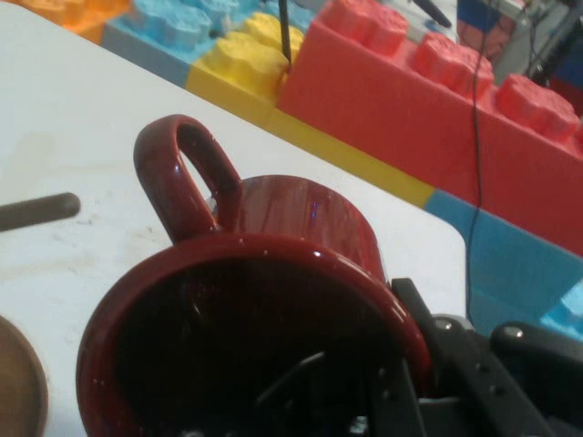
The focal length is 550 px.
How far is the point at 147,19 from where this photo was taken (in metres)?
0.87

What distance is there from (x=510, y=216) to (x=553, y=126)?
16.0 cm

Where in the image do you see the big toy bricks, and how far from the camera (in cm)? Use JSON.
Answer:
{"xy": [427, 100], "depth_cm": 83.0}

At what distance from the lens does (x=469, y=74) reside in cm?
82.0

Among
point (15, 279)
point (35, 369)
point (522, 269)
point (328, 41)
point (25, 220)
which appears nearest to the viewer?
point (25, 220)

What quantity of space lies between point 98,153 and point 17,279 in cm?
15.7

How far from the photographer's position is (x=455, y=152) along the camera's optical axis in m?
0.87

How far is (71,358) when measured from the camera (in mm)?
334

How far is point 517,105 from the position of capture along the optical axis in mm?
829

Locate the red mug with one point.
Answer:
(273, 301)

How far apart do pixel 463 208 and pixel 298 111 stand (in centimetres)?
31.7

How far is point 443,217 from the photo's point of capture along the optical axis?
93.8 cm

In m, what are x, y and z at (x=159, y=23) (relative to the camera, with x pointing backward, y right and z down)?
(-0.874, -0.208, -0.307)

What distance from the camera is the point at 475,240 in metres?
0.95

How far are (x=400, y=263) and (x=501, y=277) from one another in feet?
1.72

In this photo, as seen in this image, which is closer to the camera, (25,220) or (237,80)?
(25,220)

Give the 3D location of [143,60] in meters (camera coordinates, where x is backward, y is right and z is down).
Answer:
(-0.898, -0.241, -0.255)

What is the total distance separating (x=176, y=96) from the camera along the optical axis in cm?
60.2

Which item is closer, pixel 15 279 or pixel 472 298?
pixel 15 279
